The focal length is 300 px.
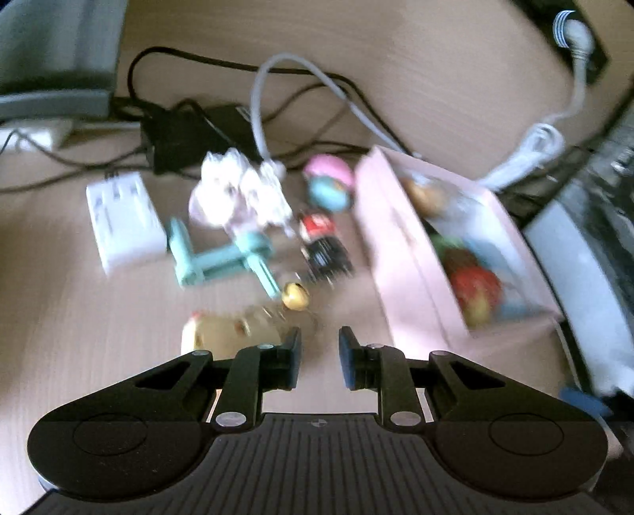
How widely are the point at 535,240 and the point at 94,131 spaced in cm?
61.9

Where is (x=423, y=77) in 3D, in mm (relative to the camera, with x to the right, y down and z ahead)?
(125, -217, 294)

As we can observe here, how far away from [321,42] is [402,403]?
31.9 centimetres

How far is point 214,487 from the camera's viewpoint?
0.127 ft

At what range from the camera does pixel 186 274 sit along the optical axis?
18.6 cm

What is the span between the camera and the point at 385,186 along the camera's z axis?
262 millimetres

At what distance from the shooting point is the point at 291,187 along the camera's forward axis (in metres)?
0.29

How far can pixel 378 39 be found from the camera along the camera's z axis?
25.1 centimetres

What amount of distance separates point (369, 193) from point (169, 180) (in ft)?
0.62

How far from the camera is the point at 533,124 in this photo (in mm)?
347

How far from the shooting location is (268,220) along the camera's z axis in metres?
0.24

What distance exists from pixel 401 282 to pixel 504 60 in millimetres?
328

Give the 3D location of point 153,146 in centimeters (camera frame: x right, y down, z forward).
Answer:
(-14.7, -10.0, 22.3)

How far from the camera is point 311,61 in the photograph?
26.7 cm

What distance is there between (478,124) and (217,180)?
14.12 inches

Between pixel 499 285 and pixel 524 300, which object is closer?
pixel 499 285

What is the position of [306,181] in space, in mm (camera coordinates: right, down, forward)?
(-13, -81, 304)

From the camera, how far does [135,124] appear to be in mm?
257

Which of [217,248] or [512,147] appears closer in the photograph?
[217,248]

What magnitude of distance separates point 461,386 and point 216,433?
0.06m

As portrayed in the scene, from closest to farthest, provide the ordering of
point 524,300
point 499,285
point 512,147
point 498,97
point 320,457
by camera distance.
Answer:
point 320,457 < point 499,285 < point 524,300 < point 498,97 < point 512,147

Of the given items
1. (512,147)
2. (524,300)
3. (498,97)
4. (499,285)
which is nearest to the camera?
(499,285)

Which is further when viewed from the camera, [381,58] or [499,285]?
[381,58]
